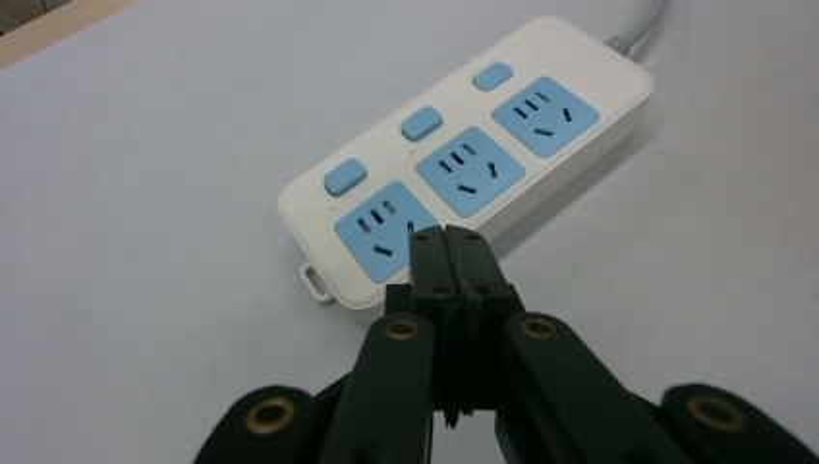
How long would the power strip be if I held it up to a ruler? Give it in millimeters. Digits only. 179
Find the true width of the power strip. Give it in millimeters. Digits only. 75
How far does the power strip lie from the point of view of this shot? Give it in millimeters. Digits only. 179
